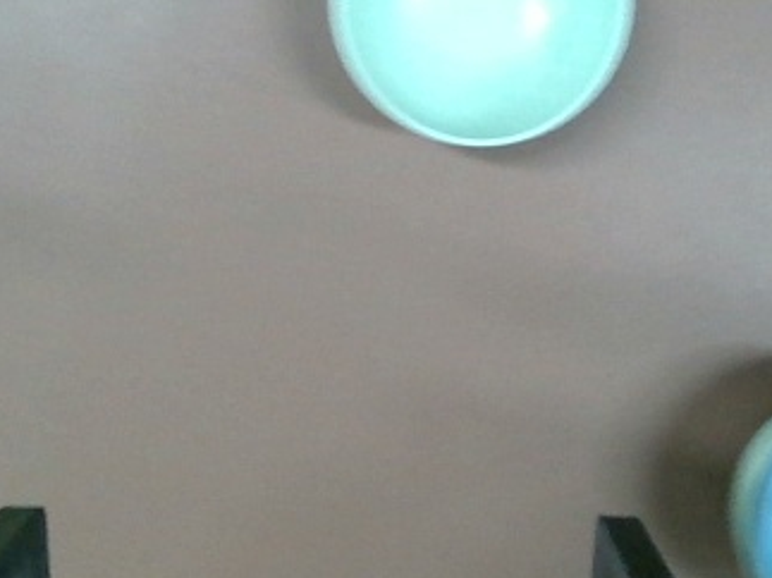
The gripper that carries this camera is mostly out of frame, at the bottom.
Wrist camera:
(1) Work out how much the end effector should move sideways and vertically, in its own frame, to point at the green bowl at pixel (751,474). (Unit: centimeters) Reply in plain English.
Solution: Move 19.0 cm right and 8.8 cm down.
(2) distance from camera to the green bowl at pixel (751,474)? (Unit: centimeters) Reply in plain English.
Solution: 44.8 cm from the camera.
